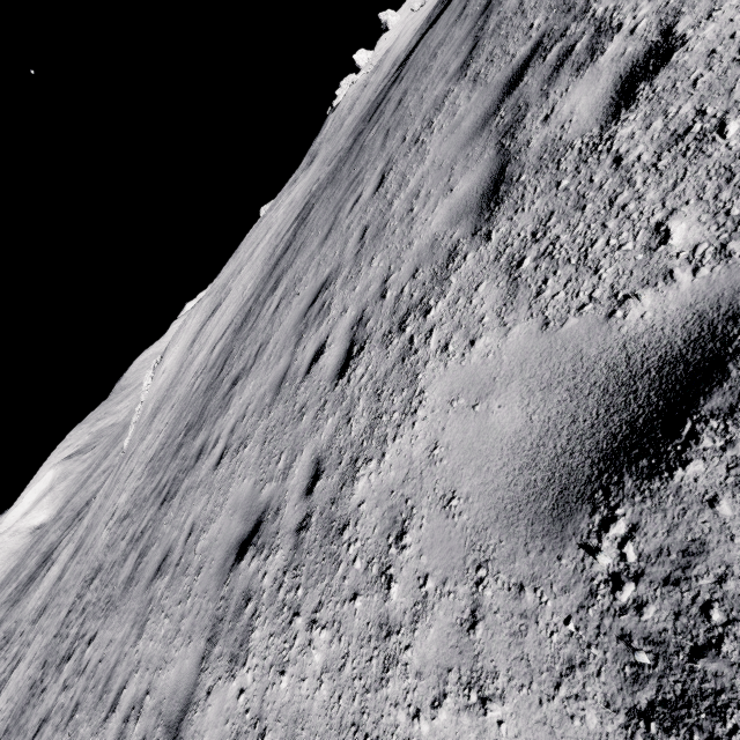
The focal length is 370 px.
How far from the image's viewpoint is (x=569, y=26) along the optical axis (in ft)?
11.6

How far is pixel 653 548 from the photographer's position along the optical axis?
1.33 meters

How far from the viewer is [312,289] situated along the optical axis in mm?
7199

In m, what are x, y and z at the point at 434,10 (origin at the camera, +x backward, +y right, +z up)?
(-18.56, 3.22, 18.01)

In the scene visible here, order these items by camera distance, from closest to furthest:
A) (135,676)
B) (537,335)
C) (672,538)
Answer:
(672,538), (537,335), (135,676)

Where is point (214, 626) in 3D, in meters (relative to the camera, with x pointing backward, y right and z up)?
(-3.93, -1.65, -2.72)

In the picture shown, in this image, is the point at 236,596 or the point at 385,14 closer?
the point at 236,596

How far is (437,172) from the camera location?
4.60m

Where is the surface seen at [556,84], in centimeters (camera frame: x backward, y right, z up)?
(-322, 163, 248)

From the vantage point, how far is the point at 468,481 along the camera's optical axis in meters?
2.10

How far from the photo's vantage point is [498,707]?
150cm

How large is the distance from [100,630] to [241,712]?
8.70m

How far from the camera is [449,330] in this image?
2889 mm

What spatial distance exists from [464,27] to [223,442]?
9.43 metres

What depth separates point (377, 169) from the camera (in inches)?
292

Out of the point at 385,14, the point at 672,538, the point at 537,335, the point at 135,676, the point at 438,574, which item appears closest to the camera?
the point at 672,538

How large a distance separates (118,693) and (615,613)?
24.2 ft

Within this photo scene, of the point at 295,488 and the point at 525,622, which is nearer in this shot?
the point at 525,622

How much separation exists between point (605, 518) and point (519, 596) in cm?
50

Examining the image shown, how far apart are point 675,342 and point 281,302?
8623 mm

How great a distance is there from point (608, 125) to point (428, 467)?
2.58m

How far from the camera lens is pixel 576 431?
5.70ft

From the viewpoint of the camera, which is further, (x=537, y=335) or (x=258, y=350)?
(x=258, y=350)
